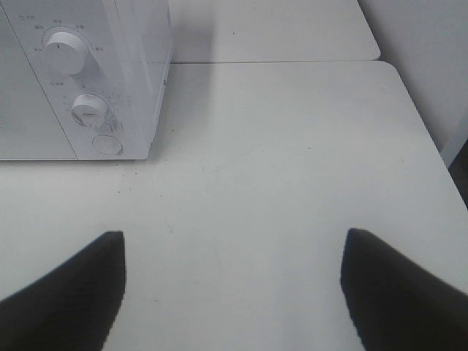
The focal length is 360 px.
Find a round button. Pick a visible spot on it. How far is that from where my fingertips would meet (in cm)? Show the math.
Where the fingertips would meet: at (234, 256), depth ≈ 12.0 cm
Round button: at (108, 143), depth ≈ 46.2 cm
Forward = object depth − fingertip depth = 46.2 − 12.0 = 34.2 cm
Right of the fingertips ≈ -15.8 cm
Down from the fingertips ≈ -5.4 cm
Straight-line distance = √(forward² + right² + down²) = √(34.2² + (-15.8)² + (-5.4)²) = 38.1 cm
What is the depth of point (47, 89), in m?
0.399
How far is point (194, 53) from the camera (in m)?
0.676
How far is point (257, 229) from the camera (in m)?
0.432
